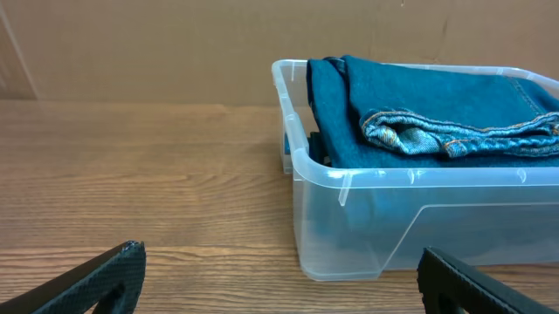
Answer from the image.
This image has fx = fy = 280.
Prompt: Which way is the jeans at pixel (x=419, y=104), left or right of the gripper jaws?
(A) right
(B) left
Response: A

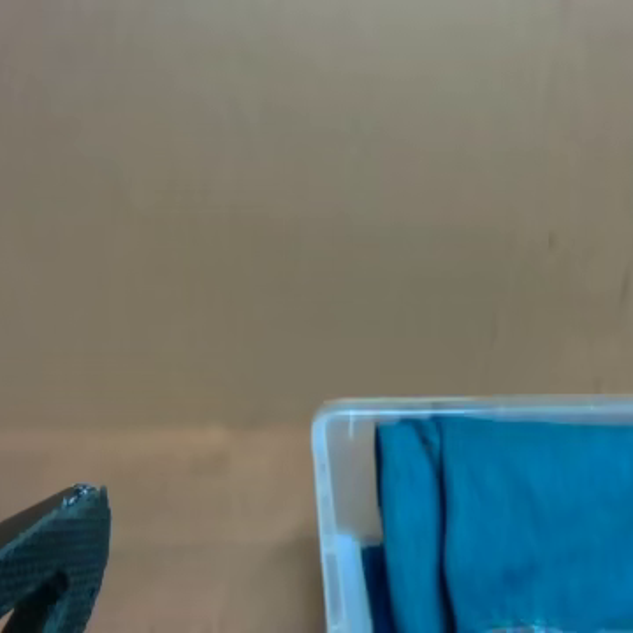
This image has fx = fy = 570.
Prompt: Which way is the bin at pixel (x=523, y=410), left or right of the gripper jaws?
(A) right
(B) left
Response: A

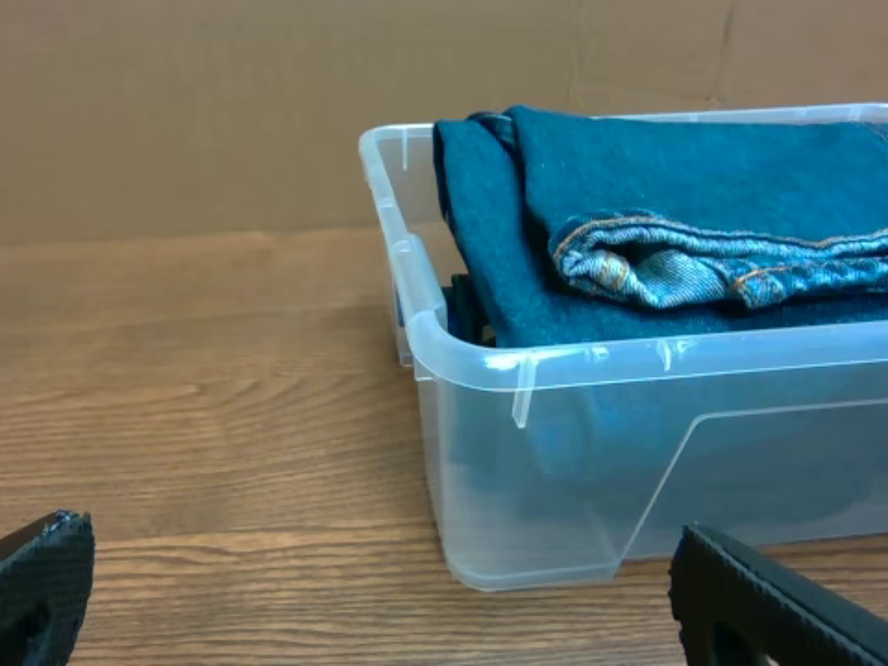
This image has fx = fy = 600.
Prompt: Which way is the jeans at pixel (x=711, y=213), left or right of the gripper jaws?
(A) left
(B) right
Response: B

